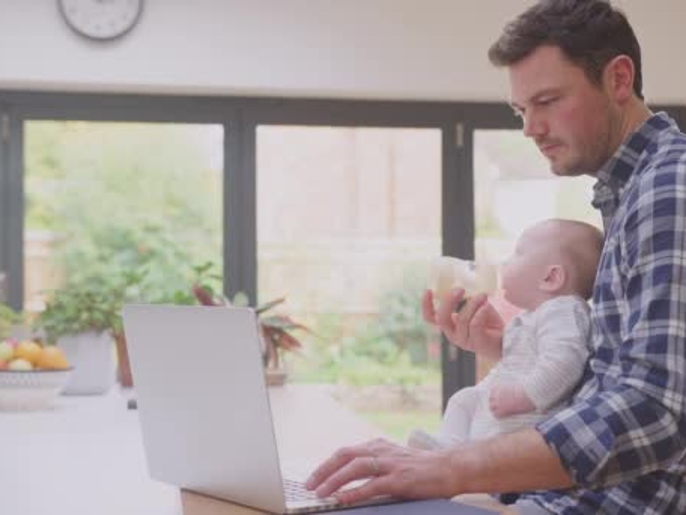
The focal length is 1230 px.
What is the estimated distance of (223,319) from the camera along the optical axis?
1.30 metres

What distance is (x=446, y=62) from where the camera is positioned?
503cm

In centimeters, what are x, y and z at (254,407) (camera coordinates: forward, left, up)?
(128, 9, -16)

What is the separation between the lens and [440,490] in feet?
4.21

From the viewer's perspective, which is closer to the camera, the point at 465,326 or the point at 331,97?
the point at 465,326

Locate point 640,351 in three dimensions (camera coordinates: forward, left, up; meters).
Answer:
(1.25, -0.30, -0.10)

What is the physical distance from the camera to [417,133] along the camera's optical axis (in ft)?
17.3

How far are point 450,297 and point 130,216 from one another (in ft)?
11.3

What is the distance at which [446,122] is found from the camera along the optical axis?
525 cm

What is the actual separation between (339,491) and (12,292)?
3.88 m

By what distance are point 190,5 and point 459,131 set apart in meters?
1.25

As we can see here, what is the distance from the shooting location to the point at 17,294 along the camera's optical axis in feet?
16.3

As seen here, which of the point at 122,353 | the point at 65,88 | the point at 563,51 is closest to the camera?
the point at 563,51

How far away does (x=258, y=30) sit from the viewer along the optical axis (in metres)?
4.91

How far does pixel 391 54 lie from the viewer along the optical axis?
4.99 meters

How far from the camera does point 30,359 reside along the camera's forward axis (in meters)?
3.02

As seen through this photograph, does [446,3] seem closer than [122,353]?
No

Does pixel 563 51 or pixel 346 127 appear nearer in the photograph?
pixel 563 51

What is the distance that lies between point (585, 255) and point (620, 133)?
0.24 metres

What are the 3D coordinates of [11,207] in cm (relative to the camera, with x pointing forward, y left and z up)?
(498, 133, 20)

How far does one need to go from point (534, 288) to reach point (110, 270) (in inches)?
142

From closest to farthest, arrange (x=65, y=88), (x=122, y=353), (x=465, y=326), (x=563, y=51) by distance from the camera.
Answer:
(x=563, y=51), (x=465, y=326), (x=122, y=353), (x=65, y=88)

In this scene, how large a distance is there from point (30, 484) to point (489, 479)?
2.80 ft
